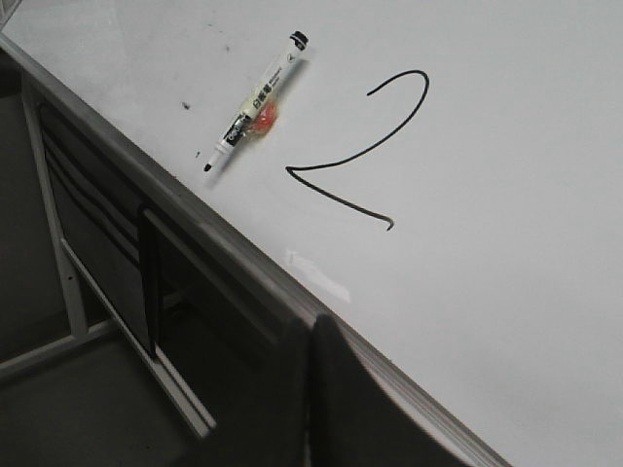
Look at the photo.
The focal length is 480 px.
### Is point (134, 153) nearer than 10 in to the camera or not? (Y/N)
N

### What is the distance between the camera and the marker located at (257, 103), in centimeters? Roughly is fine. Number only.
39

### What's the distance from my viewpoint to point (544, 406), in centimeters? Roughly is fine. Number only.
24

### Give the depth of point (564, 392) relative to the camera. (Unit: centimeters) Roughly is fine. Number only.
24

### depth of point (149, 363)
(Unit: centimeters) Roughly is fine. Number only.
80

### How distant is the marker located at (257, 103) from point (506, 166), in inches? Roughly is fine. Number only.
8

